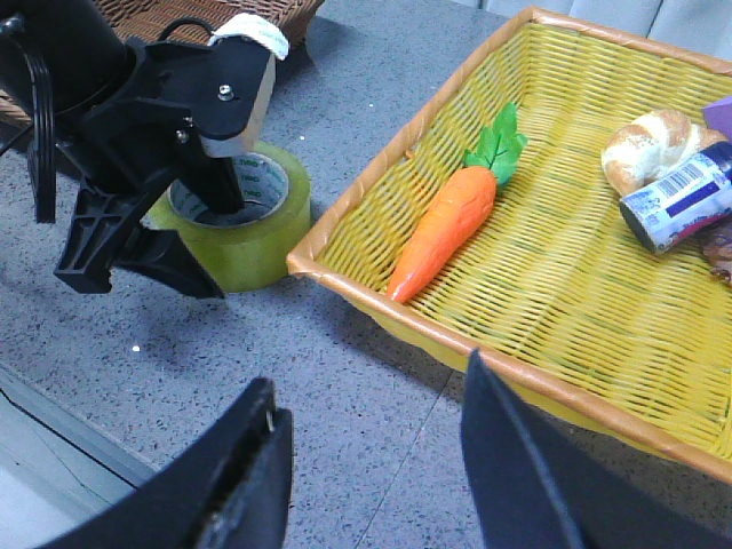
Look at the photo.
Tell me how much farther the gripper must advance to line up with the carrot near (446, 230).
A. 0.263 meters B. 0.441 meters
A
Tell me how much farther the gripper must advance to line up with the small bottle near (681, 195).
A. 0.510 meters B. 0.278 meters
B
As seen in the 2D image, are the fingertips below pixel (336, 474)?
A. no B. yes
A
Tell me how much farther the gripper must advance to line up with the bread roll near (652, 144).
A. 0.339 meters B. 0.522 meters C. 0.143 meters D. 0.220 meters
A
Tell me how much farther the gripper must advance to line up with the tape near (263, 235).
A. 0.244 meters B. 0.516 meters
A
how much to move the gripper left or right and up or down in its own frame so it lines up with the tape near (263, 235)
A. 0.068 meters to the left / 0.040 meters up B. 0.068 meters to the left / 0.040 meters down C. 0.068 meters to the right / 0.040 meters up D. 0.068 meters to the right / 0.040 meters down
B
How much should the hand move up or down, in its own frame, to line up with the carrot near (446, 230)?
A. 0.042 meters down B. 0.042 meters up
A
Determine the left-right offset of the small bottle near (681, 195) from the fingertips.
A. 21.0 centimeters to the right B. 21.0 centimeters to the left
A
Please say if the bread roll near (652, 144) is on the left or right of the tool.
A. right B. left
A
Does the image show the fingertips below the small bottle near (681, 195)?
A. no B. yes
B
